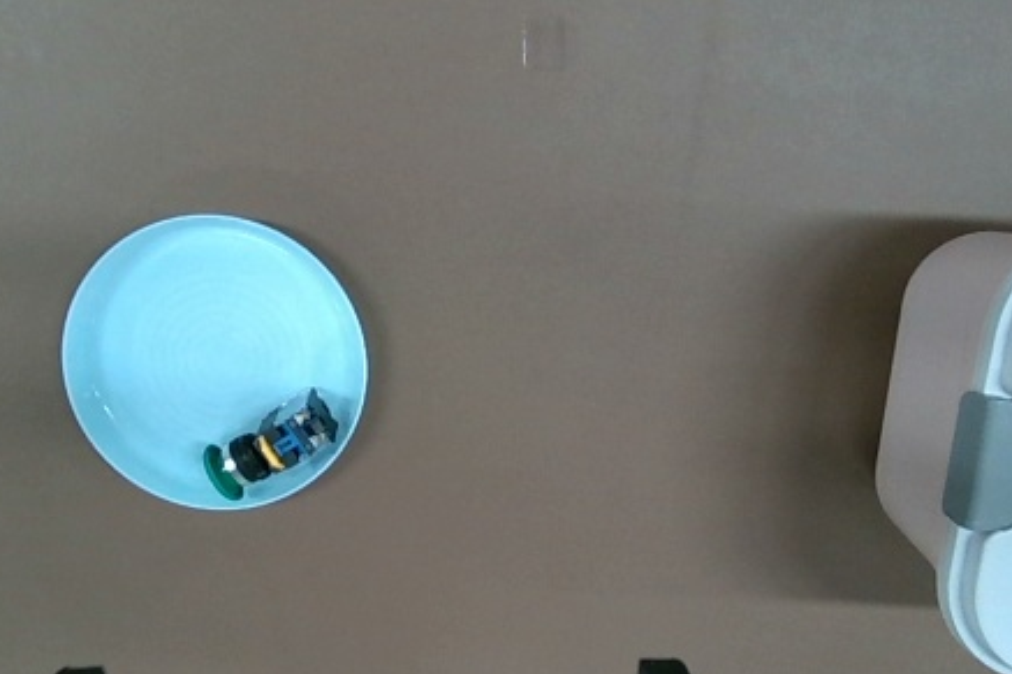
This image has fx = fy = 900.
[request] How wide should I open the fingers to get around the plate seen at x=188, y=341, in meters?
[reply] approx. 0.187 meters
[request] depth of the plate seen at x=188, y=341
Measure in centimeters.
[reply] approx. 56.3 centimeters
